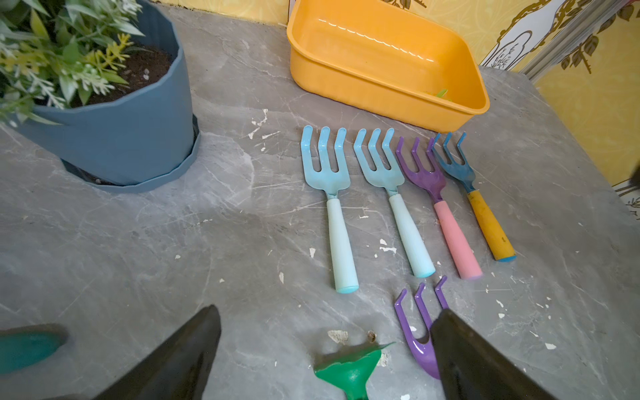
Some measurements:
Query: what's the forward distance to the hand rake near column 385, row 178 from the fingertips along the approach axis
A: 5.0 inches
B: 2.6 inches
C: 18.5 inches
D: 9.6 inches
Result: D: 9.6 inches
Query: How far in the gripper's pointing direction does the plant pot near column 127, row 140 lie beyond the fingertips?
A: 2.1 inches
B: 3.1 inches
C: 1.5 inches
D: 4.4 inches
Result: D: 4.4 inches
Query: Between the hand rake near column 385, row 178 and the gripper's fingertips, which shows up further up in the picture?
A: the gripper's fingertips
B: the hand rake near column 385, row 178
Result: B: the hand rake near column 385, row 178
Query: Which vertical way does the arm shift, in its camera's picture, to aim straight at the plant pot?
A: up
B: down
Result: A: up
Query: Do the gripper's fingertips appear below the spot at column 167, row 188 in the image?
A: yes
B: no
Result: A: yes
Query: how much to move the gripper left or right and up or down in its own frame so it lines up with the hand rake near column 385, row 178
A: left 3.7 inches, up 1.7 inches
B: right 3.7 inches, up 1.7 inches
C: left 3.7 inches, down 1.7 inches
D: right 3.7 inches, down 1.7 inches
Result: D: right 3.7 inches, down 1.7 inches
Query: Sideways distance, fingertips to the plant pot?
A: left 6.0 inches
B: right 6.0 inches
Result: A: left 6.0 inches
